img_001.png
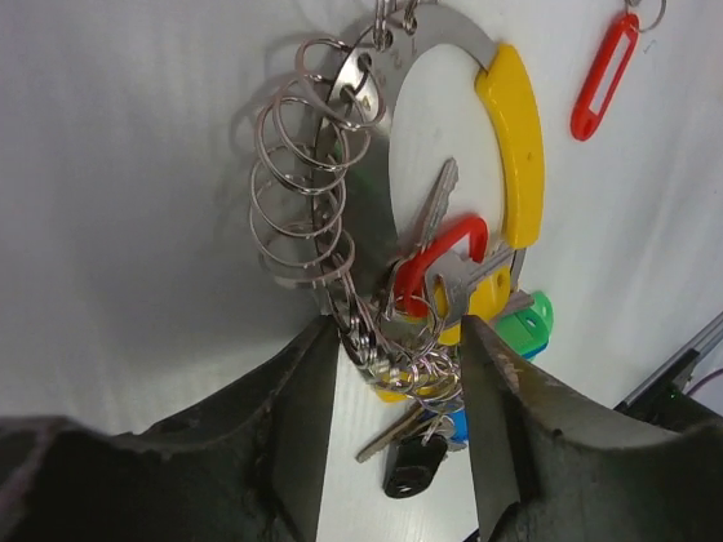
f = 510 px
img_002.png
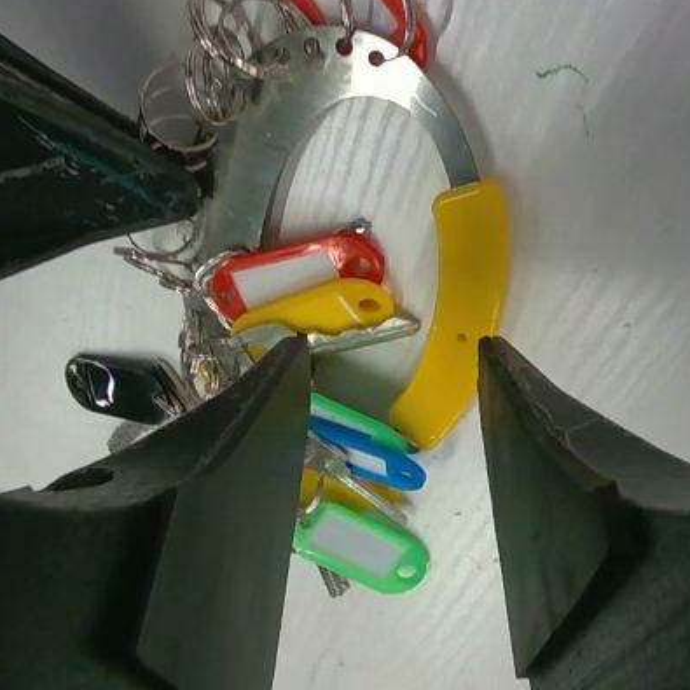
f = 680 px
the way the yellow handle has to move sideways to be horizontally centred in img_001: left.
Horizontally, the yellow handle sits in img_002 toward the right.
